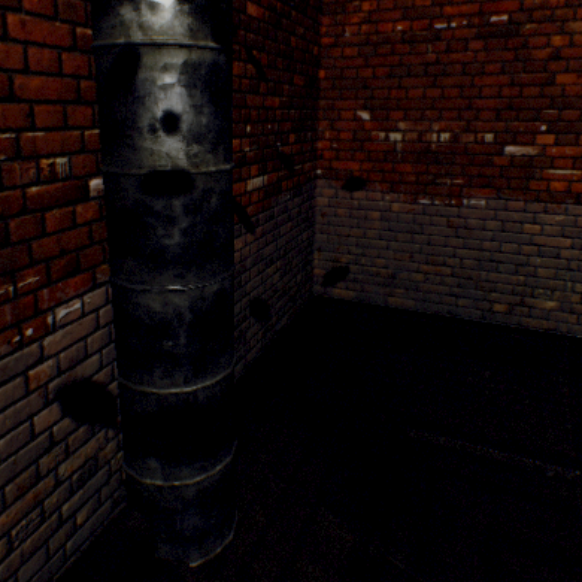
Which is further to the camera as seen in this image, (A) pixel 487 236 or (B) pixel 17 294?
(A) pixel 487 236

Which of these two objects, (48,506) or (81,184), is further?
(48,506)

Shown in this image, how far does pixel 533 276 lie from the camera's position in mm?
4596

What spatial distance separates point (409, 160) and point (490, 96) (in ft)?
2.83

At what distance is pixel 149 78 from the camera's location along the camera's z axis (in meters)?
1.73

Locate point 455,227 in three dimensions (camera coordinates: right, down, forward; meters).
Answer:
(1.55, -0.64, 4.67)

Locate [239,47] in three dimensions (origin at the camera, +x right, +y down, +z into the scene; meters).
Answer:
(-0.34, -1.60, 2.93)

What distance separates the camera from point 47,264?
1780mm

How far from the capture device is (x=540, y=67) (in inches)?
157

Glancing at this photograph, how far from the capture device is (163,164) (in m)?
1.86

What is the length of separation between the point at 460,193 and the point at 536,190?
2.02 feet

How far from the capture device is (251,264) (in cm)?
365

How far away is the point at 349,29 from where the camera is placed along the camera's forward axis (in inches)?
171

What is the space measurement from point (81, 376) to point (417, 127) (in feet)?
12.2

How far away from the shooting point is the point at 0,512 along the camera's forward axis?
71.1 inches

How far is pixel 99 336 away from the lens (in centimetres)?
215

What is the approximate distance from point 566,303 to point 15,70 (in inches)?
184

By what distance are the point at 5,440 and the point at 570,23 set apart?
4758 millimetres

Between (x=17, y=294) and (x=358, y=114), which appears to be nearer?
(x=17, y=294)

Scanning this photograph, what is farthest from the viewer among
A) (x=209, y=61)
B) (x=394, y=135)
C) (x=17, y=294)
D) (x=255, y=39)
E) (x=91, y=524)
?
(x=394, y=135)

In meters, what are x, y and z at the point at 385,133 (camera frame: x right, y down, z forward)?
(0.91, -1.55, 4.58)

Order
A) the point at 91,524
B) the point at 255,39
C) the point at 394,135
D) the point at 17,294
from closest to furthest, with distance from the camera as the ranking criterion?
the point at 17,294 < the point at 91,524 < the point at 255,39 < the point at 394,135

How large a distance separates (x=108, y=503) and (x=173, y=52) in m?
2.13
